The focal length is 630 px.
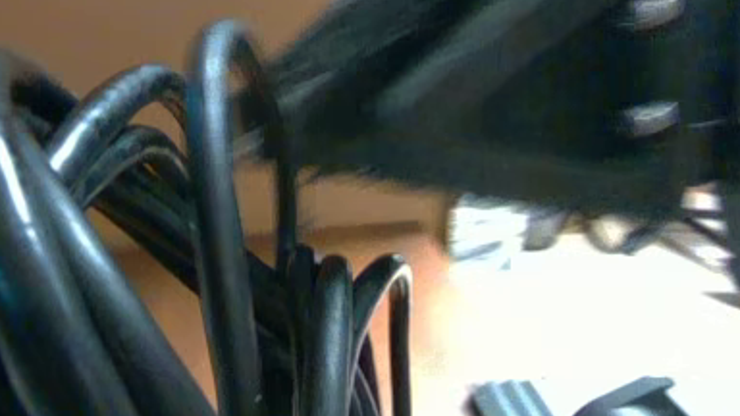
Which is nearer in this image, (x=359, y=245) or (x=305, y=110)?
(x=305, y=110)

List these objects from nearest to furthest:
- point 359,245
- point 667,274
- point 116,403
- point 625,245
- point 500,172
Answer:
point 116,403 < point 500,172 < point 359,245 < point 667,274 < point 625,245

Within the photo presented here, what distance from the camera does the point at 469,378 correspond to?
2.023 ft

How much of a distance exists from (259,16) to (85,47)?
0.684 ft

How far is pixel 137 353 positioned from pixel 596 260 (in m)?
2.468

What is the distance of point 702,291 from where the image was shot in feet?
7.248

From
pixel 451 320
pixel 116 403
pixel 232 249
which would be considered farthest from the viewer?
pixel 451 320

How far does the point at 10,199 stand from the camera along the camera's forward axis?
2.25 inches

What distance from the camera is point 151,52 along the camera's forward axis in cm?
73.1

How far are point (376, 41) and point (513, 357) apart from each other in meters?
0.544

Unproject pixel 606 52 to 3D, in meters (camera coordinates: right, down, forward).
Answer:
(0.047, -0.031, 0.134)

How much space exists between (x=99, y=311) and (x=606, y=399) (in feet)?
1.207

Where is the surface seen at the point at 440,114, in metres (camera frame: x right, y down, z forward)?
(0.012, -0.017, 0.115)

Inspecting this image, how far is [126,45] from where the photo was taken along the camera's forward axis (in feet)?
2.368

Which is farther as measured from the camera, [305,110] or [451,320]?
[451,320]

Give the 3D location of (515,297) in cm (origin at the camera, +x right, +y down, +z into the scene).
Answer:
(47.7, 30.1, 214.9)

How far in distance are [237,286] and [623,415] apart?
1.095ft

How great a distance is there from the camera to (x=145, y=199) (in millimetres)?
104

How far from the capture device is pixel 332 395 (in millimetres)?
88

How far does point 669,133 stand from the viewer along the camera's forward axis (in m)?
0.141

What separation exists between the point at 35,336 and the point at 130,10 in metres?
0.738

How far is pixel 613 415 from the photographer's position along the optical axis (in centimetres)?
36.4
